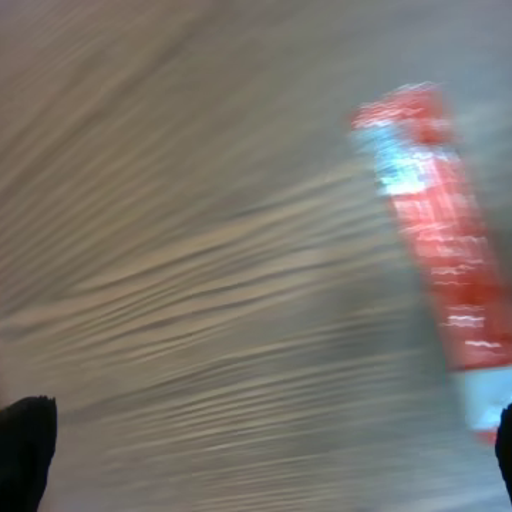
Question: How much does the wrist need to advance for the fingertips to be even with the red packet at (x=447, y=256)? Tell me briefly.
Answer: Around 4.5 inches to go.

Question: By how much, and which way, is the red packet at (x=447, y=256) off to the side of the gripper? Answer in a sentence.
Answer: That's 2.9 inches right.

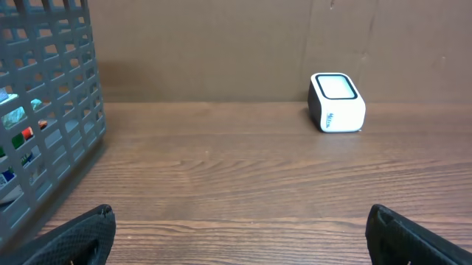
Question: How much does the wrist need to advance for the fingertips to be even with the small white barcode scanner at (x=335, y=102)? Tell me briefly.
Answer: Around 14.7 inches to go.

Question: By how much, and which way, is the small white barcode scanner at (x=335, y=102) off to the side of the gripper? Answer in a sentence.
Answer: That's 7.6 inches right.

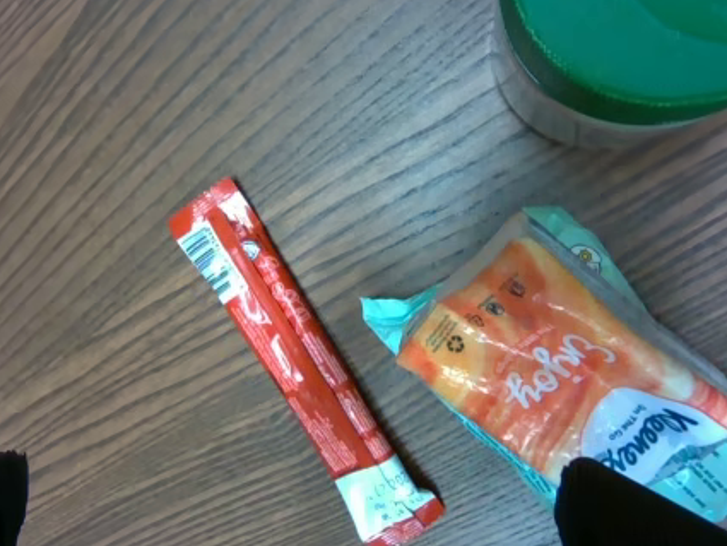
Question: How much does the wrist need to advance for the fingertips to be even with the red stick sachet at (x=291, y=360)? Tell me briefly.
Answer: Around 4.4 inches to go.

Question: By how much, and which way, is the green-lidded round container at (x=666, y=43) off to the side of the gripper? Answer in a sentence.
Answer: That's 2.7 inches right.

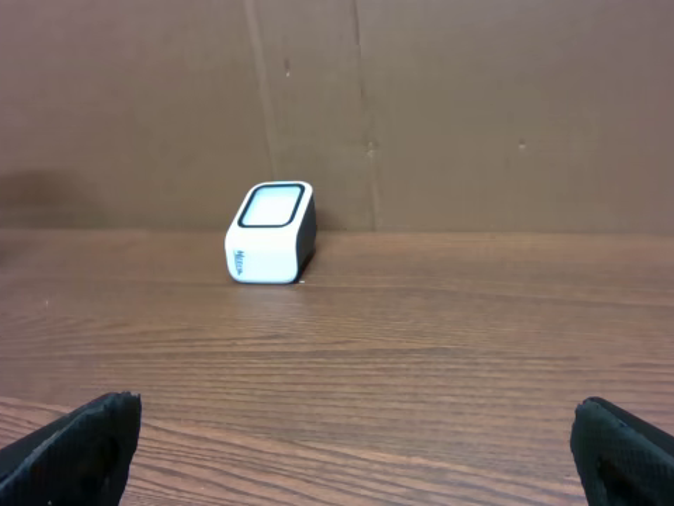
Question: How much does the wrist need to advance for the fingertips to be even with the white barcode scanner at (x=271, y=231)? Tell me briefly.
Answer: Around 16.3 inches to go.

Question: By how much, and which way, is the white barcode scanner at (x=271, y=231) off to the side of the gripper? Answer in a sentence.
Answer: That's 4.0 inches left.

